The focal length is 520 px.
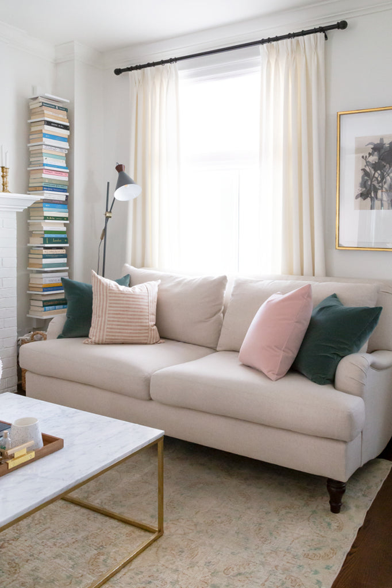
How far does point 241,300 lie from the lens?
3023 millimetres

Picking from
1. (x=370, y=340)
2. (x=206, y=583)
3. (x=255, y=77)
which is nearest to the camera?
(x=206, y=583)

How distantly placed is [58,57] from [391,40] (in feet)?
8.23

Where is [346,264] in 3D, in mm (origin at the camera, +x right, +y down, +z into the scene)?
(959, -188, 3275)

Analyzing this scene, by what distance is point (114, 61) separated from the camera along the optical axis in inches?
165

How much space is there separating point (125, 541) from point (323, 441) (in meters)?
0.89

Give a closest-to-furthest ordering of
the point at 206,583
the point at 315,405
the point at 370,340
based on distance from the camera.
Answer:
the point at 206,583, the point at 315,405, the point at 370,340

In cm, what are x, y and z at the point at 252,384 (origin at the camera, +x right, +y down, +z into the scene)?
(26, 41, 235)

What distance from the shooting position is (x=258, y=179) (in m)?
3.61

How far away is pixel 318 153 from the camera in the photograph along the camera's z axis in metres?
3.25

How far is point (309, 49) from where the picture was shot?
326 centimetres

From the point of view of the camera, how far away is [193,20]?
3.55 m

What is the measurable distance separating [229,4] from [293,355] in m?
2.32

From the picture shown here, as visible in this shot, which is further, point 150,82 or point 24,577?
point 150,82

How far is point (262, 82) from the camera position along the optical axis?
3.44 meters

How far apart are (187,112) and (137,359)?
206cm

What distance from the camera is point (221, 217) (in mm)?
3830

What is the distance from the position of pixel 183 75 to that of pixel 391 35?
4.87ft

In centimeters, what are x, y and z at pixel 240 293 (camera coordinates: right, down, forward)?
(26, 0, 305)

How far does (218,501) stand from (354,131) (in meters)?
2.30

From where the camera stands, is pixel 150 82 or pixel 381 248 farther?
pixel 150 82

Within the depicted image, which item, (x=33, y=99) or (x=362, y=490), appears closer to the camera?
(x=362, y=490)

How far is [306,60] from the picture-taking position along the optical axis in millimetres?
3279
